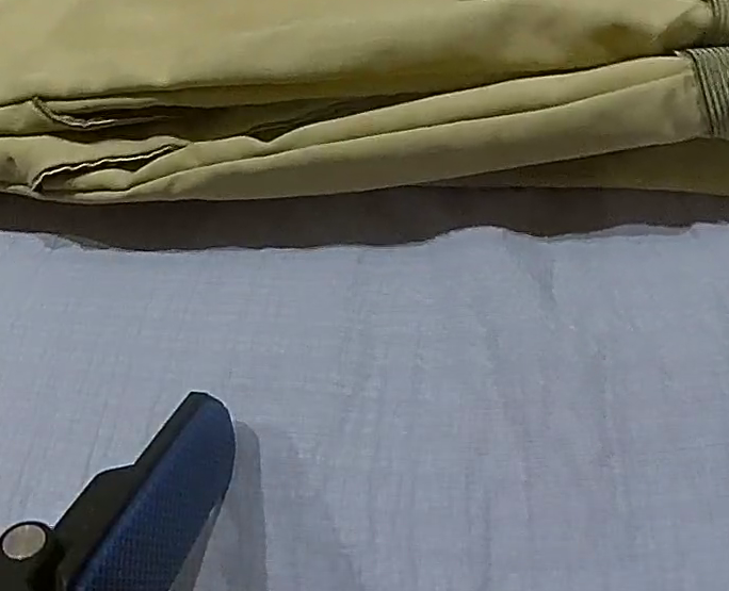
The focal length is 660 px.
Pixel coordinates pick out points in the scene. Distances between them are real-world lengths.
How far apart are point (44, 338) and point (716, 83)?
0.508ft

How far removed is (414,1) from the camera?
0.494 feet

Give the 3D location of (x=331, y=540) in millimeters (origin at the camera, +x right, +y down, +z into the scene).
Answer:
(-7, 42, 108)

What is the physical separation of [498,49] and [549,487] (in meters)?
0.083

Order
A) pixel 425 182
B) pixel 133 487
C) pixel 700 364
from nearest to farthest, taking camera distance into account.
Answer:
1. pixel 133 487
2. pixel 700 364
3. pixel 425 182

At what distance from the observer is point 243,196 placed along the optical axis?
0.136 meters

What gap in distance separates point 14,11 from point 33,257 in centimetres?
10.9

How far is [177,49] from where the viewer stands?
13.4cm

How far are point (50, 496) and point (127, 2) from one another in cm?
14.4

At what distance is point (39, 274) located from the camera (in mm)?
153

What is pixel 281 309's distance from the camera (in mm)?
135

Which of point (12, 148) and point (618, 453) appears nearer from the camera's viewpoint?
point (618, 453)

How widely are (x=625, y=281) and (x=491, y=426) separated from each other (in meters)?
0.040

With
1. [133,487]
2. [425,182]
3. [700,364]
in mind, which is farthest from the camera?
[425,182]

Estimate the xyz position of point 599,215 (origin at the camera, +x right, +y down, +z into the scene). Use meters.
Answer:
(0.050, -0.017, 0.132)

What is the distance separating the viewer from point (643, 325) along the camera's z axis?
11.7cm

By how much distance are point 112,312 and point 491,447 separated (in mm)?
88

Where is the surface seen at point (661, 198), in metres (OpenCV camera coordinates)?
(0.064, -0.021, 0.131)

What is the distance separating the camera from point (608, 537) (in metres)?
0.099

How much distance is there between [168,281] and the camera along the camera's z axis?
0.144m

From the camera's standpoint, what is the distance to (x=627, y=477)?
0.103 meters

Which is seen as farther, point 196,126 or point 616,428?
point 196,126

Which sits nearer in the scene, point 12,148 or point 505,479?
point 505,479
